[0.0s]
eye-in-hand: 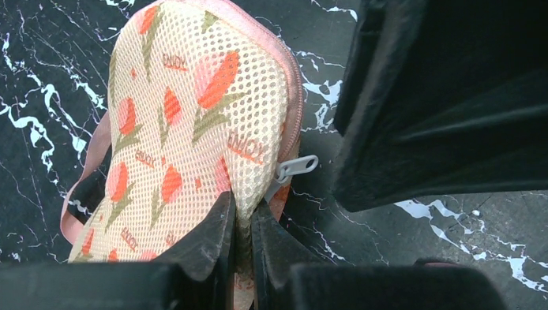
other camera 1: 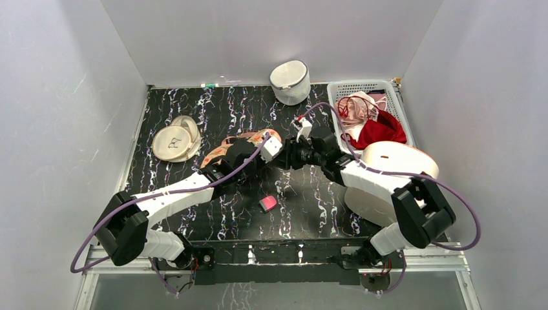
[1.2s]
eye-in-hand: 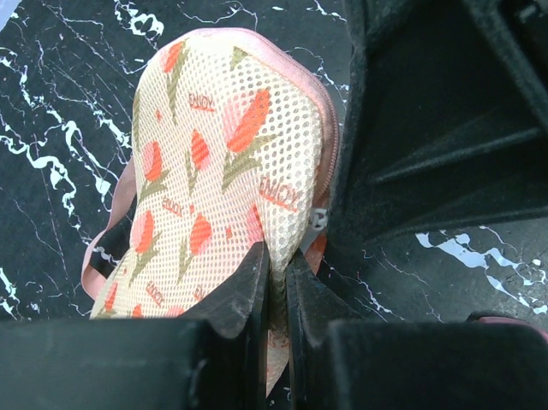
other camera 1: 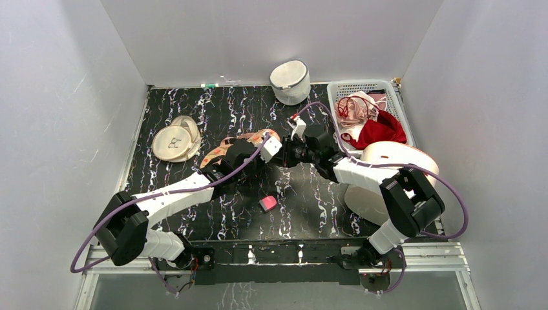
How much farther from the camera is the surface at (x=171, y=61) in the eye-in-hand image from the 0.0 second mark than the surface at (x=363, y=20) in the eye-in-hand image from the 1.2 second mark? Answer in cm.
8.7

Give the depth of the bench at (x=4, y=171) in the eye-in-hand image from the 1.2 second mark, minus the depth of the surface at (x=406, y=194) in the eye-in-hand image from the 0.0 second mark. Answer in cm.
29.0

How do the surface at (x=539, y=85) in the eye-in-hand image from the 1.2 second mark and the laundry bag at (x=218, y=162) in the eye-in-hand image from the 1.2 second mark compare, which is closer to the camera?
surface at (x=539, y=85) in the eye-in-hand image from the 1.2 second mark

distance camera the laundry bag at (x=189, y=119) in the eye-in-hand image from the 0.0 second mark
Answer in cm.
16.0

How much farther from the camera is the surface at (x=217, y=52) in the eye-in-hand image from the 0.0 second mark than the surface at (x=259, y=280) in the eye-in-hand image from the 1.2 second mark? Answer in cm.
3.8

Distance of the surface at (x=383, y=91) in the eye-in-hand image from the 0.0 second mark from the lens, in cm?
8.0

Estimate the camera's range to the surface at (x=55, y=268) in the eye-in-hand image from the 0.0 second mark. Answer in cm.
3.2

